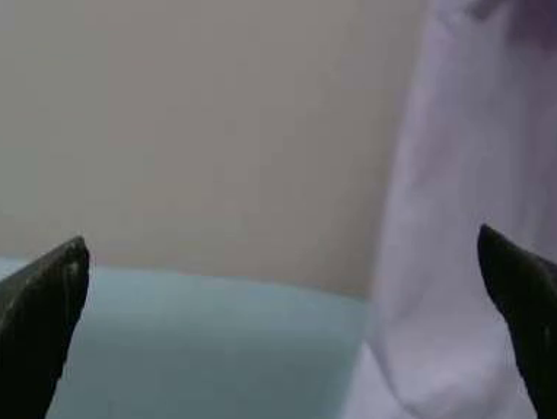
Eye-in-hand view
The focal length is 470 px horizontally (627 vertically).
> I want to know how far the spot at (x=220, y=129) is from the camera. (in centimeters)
65.2 centimeters
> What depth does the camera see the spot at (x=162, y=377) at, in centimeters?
57.5 centimeters
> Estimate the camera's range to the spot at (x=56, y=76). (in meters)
0.626 meters
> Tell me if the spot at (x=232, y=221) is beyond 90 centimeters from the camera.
No
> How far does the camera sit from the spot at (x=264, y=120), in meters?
0.654 meters
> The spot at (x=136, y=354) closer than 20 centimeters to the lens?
No
